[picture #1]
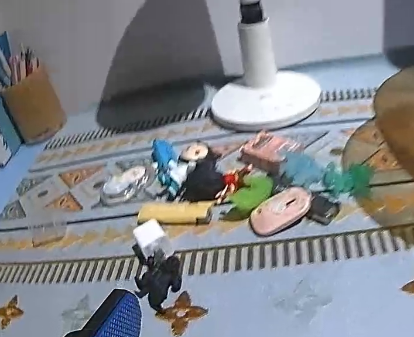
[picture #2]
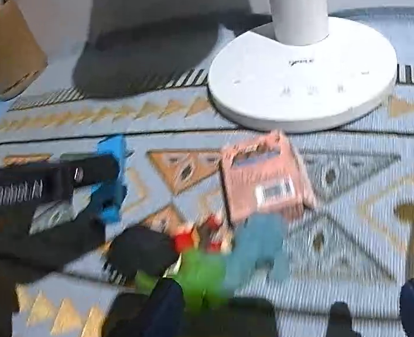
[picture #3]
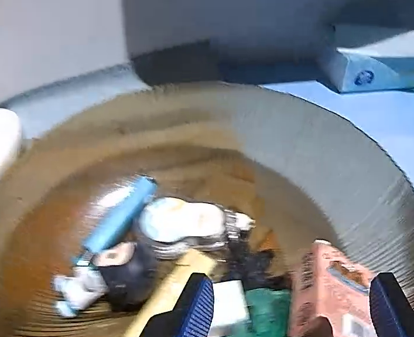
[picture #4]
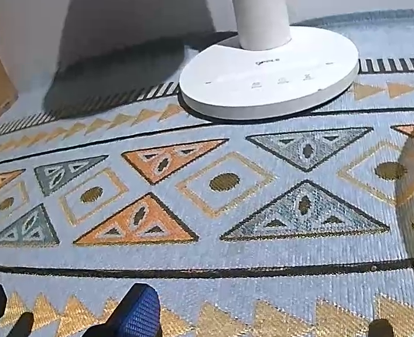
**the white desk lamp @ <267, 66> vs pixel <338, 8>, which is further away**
pixel <338, 8>

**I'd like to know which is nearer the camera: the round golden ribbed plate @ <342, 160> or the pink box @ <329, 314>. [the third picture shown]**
the pink box

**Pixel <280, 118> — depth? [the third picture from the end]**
about 9.4 inches

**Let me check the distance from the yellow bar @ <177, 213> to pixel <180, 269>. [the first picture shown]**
about 2.5 inches

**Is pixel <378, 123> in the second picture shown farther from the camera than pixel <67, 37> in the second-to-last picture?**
no

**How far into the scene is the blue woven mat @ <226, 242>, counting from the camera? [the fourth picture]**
about 7.3 inches

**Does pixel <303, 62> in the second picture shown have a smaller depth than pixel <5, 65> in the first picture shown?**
yes

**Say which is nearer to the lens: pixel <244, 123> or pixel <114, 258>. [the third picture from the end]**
pixel <114, 258>

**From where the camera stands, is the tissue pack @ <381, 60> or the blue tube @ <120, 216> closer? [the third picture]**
the blue tube

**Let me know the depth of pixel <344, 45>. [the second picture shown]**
about 10.8 inches

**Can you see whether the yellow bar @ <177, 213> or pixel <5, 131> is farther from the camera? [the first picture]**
pixel <5, 131>

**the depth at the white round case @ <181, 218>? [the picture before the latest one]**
about 9.7 inches

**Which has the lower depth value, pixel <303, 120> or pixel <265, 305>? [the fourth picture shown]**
pixel <265, 305>

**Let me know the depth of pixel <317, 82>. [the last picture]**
about 9.9 inches

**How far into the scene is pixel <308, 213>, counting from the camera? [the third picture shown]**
about 10.3 inches

